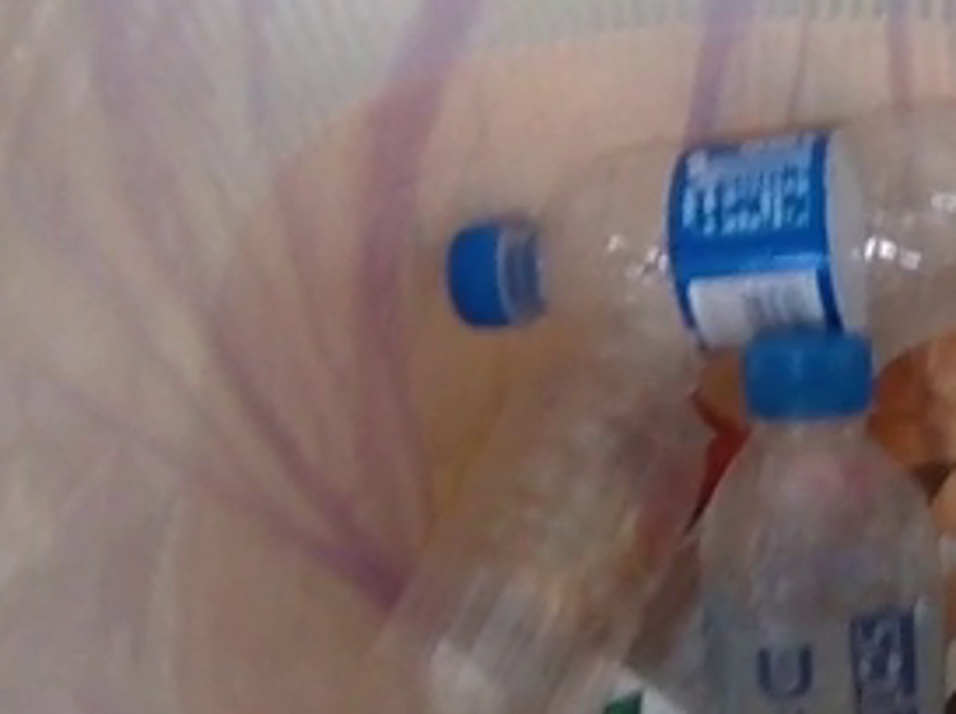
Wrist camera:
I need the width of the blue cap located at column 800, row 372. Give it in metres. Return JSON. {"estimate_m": 0.030}
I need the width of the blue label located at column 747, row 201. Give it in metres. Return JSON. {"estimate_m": 0.041}
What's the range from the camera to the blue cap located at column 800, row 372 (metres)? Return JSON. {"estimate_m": 0.335}
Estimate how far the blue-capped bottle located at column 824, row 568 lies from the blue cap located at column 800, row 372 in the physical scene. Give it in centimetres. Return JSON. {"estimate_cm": 4.8}
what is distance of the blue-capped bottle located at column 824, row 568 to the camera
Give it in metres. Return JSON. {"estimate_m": 0.331}
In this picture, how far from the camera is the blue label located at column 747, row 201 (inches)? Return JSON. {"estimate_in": 13.8}
